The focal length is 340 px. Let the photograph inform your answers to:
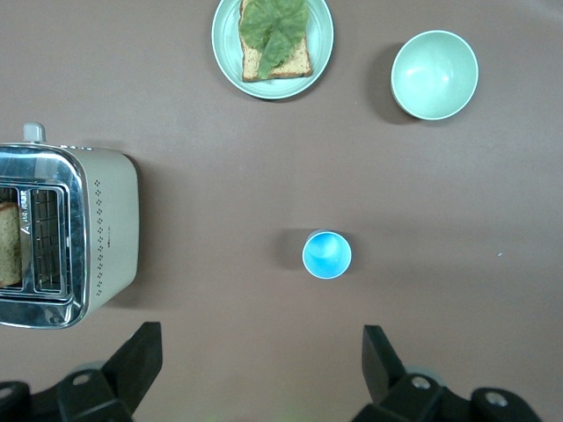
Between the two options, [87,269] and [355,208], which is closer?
[87,269]

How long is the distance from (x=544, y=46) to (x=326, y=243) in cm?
49.7

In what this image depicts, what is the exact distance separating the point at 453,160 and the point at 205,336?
0.561 m

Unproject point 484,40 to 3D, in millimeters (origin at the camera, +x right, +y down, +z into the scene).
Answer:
(339, -297, 573)

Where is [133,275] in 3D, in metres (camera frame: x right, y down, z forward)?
(-0.271, 0.109, 0.609)

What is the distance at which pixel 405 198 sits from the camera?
611 millimetres

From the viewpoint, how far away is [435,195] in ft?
2.001

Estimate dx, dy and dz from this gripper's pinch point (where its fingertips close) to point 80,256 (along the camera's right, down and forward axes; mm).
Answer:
(-262, -7, 288)

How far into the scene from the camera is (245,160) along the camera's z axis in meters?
0.606

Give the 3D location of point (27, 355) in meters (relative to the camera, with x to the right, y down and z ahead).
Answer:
(-0.502, 0.276, 0.662)

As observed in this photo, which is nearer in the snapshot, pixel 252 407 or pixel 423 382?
pixel 423 382

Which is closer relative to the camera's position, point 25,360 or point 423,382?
point 423,382

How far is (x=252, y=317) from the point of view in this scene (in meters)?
0.646

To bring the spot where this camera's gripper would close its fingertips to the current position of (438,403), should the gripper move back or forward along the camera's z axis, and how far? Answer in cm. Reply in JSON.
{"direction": "back", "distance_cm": 6.8}

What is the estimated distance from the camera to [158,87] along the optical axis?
59.1 centimetres

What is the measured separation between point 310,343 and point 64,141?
0.583 meters

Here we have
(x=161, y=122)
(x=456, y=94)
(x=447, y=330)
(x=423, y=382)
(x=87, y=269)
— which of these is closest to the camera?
(x=423, y=382)

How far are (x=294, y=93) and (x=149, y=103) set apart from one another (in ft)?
0.832

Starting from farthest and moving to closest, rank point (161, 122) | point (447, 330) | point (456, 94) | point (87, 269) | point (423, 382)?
point (447, 330) → point (161, 122) → point (456, 94) → point (87, 269) → point (423, 382)

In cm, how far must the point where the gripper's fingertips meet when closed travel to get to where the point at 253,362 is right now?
54.4

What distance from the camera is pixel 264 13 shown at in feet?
1.800

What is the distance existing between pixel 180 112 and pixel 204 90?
5.7cm

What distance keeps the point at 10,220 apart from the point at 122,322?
0.962 ft

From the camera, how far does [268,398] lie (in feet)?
2.190

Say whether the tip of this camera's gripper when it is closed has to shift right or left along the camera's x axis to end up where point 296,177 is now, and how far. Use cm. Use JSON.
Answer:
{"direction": "right", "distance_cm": 3.1}

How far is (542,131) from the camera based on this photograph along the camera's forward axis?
1.943 ft

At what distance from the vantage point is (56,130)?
1.977 ft
